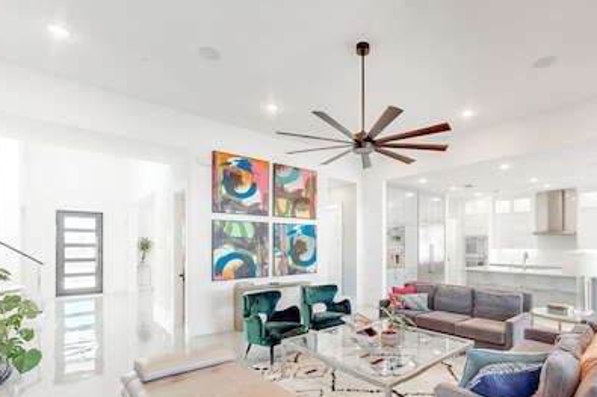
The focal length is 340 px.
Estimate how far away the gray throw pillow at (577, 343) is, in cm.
247.9
